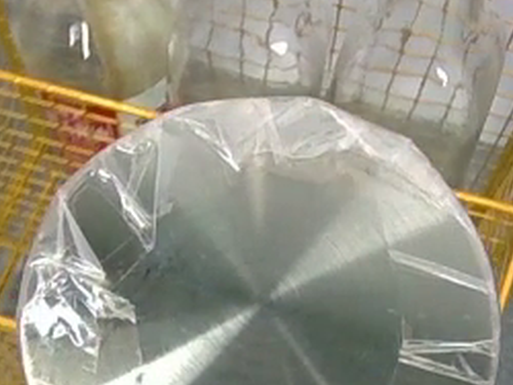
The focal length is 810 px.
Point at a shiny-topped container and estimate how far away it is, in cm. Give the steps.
Location: (259, 308)
Edges: (19, 326), (497, 326)
Size in the image = 497 - 19 = 478 px
Physical size: about 6.6 cm
Distance from the camera = focal length * physical size / size in the image = 810 * 6.6 / 478 = 11.2 cm
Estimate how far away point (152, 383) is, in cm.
10.8
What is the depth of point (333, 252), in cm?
11.1
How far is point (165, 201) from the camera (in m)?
0.113
